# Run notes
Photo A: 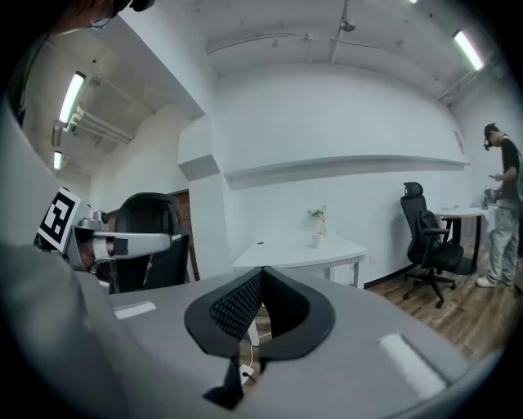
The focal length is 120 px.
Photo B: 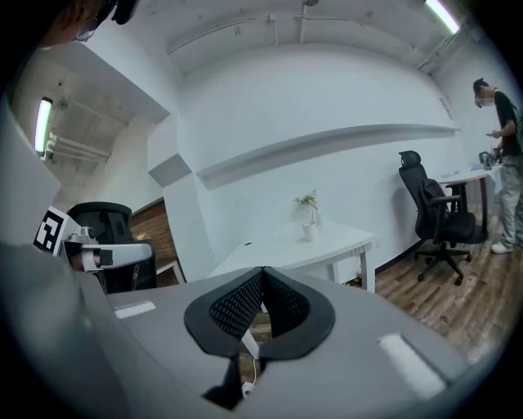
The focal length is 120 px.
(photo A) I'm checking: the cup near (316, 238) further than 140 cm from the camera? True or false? false
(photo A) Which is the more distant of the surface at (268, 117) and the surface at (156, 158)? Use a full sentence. Of the two, the surface at (268, 117) and the surface at (156, 158), the farther is the surface at (156, 158).
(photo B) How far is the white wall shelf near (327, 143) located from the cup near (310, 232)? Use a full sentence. The estimated distance from the cup near (310, 232) to the white wall shelf near (327, 143) is 88.6 cm.
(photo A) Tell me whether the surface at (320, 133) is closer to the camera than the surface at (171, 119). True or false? true
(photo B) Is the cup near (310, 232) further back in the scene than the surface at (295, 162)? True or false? false
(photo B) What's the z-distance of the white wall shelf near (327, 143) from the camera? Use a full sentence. The white wall shelf near (327, 143) appears at a camera distance of 99.7 cm.
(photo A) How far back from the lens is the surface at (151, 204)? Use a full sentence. Seen from the camera, the surface at (151, 204) lies at a depth of 35.5 cm.
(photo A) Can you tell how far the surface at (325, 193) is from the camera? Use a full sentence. The surface at (325, 193) lies at roughly 115.2 cm from the camera.
